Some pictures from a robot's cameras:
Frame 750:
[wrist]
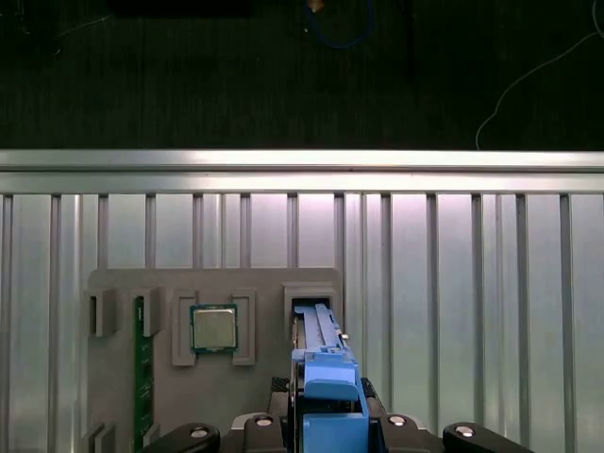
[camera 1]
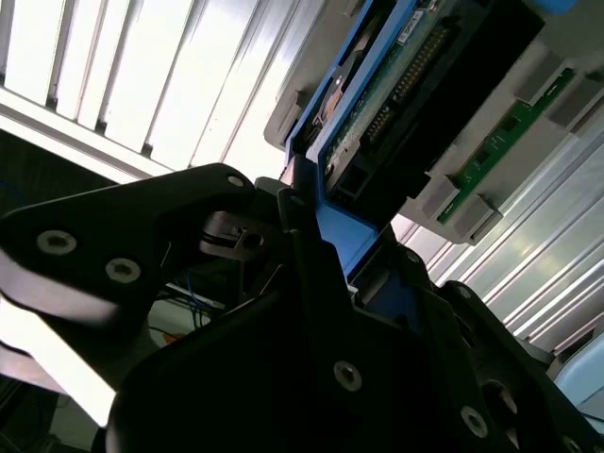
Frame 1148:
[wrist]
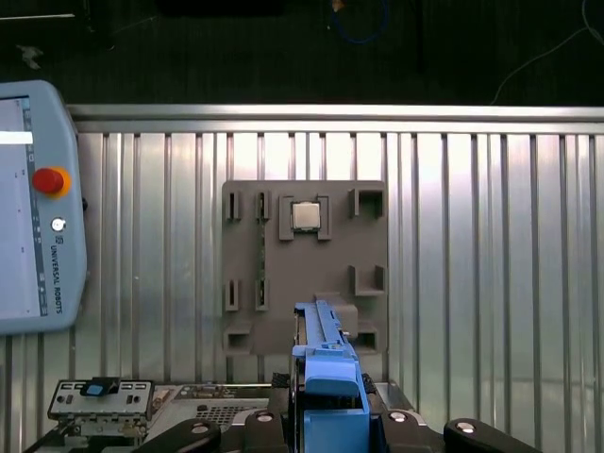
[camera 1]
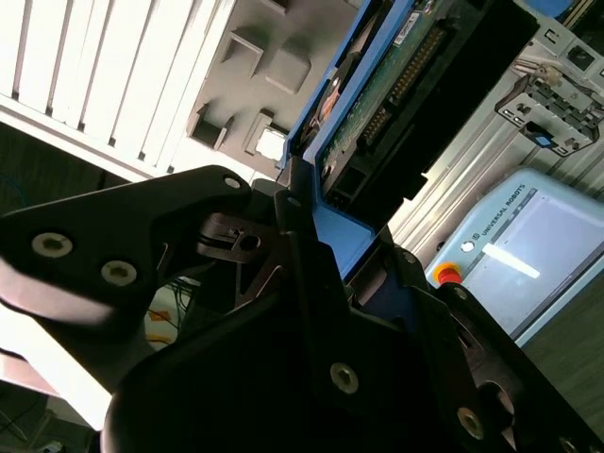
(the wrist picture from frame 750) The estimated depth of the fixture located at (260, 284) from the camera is 303 millimeters.
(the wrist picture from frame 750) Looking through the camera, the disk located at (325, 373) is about 130 millimeters away.
